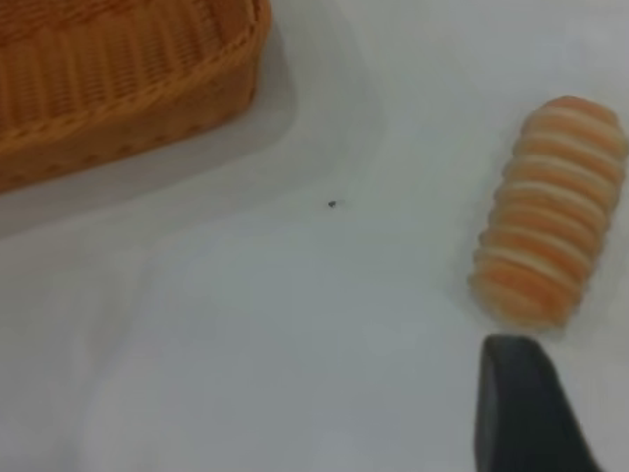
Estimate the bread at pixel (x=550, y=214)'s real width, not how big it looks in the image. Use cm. Roughly 6.4 centimetres.
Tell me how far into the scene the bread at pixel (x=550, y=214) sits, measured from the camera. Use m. 0.467 metres from the camera.
